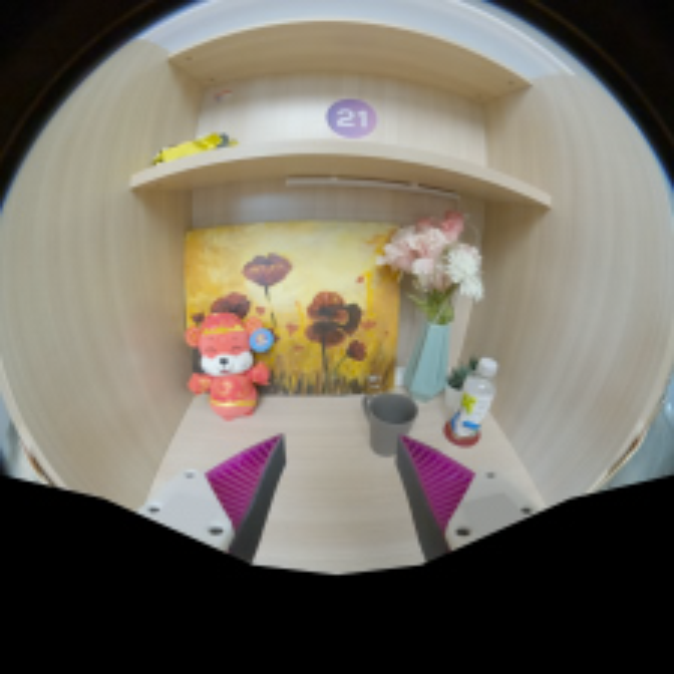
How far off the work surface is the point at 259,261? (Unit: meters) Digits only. 0.31
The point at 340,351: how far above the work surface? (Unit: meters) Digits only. 0.12
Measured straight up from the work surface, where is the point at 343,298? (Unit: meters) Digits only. 0.23
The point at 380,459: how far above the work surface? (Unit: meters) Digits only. 0.00
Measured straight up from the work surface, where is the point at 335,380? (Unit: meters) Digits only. 0.05
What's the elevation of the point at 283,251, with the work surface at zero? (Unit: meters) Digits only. 0.33
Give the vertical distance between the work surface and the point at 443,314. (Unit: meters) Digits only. 0.23
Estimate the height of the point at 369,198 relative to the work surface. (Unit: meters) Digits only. 0.46
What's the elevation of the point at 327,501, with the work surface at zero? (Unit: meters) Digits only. 0.00
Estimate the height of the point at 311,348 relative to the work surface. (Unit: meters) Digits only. 0.12
